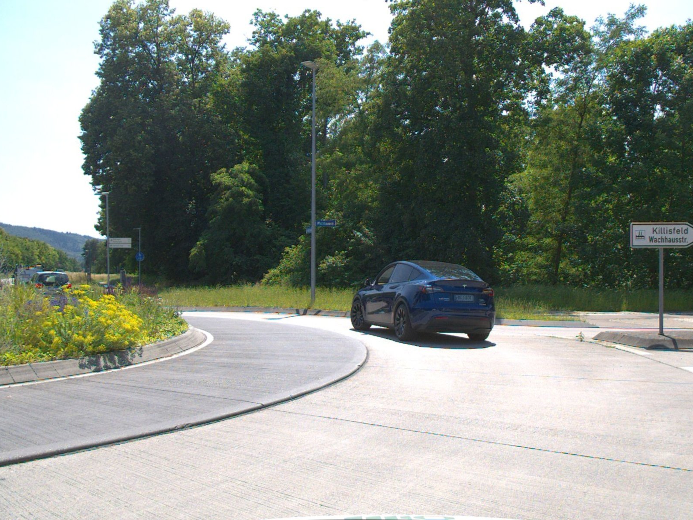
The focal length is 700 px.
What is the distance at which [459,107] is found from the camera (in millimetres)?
34364

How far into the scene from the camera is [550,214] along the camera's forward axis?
37.8 m

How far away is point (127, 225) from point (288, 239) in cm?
1384

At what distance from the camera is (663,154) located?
29.9 metres

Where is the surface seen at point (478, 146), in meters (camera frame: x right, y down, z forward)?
(6.32, -5.18, 33.32)

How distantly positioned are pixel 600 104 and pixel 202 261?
26392 mm

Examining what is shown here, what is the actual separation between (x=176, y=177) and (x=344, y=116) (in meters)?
16.1

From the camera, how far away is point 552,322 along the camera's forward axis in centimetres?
2067

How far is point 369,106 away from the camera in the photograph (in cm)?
3781

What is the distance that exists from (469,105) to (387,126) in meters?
4.10

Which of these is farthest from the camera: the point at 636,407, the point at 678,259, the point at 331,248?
the point at 331,248

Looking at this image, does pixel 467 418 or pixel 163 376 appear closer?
pixel 467 418

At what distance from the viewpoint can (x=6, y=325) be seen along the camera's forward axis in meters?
9.44

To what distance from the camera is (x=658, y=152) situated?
30.1m

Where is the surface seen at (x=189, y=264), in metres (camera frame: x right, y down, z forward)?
(-12.35, 0.32, 55.42)

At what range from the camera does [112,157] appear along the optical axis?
51006mm

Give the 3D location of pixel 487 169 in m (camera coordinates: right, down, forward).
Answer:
(6.64, -4.06, 32.75)

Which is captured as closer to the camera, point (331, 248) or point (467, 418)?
point (467, 418)

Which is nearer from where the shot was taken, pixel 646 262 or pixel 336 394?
pixel 336 394

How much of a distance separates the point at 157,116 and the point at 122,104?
9.48 feet

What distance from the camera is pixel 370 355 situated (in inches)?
452

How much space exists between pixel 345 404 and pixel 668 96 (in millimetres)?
28384

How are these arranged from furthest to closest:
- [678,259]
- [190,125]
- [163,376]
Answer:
[190,125] > [678,259] > [163,376]
